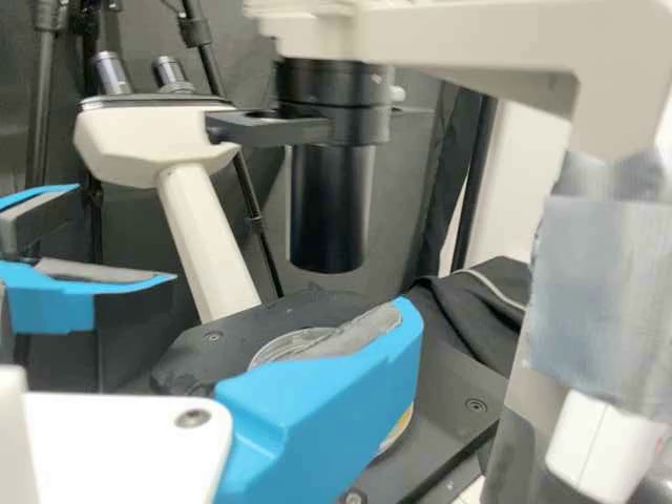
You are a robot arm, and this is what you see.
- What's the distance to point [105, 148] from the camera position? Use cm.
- Roughly 38.8 cm from the viewpoint.
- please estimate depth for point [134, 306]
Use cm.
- About 27.7 cm from the camera.
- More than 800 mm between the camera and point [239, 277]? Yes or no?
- no
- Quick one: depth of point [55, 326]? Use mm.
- 266 mm.
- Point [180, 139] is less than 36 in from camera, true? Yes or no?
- yes
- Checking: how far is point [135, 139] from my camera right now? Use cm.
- Point [135, 139] sits about 39.8 cm away.
